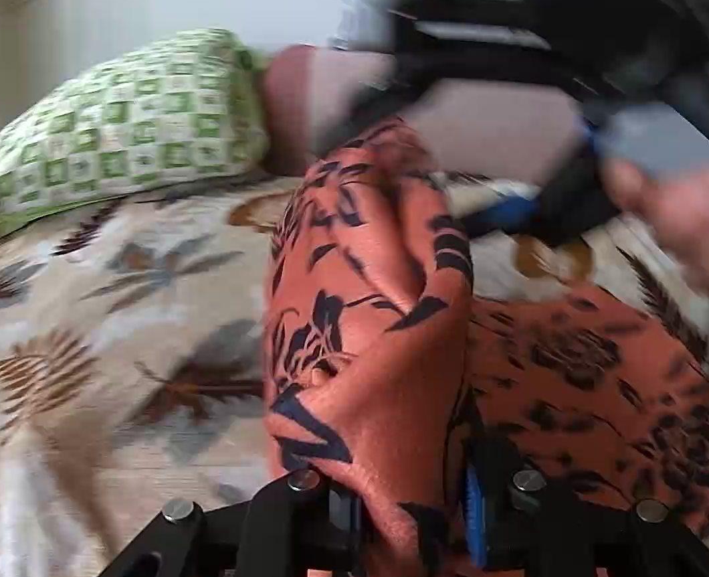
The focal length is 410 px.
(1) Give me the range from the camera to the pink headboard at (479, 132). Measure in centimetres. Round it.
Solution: 67 cm or so.
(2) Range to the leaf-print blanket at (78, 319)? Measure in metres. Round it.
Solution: It's about 0.34 m away.
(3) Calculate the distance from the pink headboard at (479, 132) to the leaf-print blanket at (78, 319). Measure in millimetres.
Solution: Roughly 664 mm in a straight line.
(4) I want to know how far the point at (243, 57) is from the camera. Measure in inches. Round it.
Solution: That's 28 in.
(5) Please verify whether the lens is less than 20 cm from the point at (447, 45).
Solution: yes
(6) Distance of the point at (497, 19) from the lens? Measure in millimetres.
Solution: Its depth is about 98 mm.
